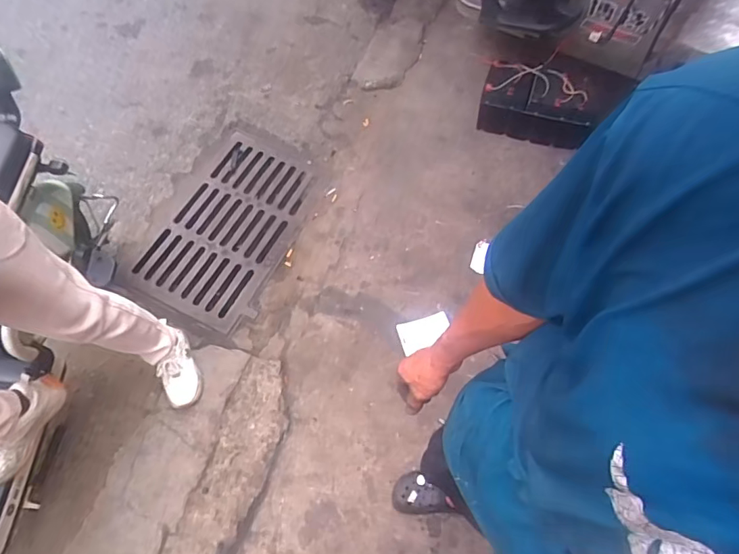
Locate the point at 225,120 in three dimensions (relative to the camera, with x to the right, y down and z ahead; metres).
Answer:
(-0.547, -0.594, 1.855)

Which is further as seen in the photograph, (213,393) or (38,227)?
(213,393)

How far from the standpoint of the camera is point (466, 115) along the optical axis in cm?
174.6

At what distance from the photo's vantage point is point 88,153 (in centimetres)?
181.1

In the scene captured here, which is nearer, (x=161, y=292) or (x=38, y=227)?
(x=38, y=227)

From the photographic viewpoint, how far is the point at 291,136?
183.5 centimetres

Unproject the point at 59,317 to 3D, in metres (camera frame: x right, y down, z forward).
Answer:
(-0.648, 0.084, 1.020)

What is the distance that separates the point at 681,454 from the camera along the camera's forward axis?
253 mm

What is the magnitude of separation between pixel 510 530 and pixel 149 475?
113.1 cm

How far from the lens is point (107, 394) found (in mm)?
1415

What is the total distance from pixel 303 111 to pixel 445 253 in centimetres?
80.4

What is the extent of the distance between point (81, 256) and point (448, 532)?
1.244 m

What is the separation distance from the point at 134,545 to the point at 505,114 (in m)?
1.648

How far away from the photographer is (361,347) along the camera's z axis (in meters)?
1.465

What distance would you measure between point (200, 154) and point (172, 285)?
0.518 metres

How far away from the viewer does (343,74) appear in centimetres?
190.0

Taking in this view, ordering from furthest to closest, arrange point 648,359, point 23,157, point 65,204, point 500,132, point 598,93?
point 500,132
point 598,93
point 65,204
point 23,157
point 648,359

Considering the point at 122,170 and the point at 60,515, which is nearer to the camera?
the point at 60,515

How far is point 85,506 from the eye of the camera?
4.201ft

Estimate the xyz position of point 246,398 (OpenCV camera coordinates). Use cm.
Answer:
(-36.2, 35.9, 143.7)

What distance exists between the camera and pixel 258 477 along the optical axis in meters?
1.335

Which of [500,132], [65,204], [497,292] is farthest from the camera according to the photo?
[500,132]

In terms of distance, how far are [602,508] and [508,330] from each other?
0.645ft
